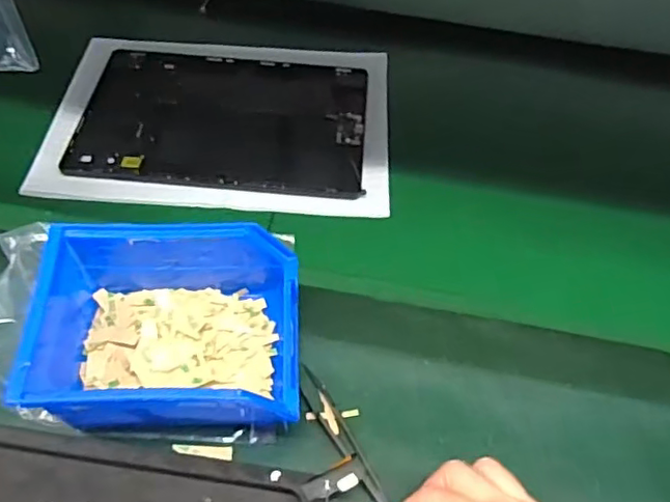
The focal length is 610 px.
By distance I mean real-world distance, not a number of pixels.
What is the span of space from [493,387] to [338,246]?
0.150 metres

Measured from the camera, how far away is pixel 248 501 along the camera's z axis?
0.323 metres

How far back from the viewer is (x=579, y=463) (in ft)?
1.179

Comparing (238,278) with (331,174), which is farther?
(331,174)

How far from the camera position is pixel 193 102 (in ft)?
1.785

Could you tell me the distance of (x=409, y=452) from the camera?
355mm

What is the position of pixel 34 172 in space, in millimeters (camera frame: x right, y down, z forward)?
(-237, -62, 481)

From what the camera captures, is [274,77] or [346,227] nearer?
[346,227]

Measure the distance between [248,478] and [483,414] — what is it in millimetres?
147

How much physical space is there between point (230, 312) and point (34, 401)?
12.5 cm

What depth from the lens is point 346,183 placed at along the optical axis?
1.588ft

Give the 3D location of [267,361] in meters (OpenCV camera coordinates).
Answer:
(-0.042, 0.068, 0.373)

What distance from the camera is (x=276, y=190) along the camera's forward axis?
0.480 m

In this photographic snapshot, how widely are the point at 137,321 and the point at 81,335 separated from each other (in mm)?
34

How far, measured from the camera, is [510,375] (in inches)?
15.26

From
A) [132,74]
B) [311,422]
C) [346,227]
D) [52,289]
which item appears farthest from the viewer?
[132,74]

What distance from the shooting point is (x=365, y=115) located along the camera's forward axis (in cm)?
53.9

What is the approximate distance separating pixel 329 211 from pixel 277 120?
0.113m

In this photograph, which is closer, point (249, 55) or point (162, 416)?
point (162, 416)

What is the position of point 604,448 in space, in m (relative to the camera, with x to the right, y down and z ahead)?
(0.161, 0.118, 0.365)

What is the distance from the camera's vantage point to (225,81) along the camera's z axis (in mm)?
563

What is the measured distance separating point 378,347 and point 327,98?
0.256m

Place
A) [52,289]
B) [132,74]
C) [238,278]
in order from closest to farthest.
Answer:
[52,289]
[238,278]
[132,74]
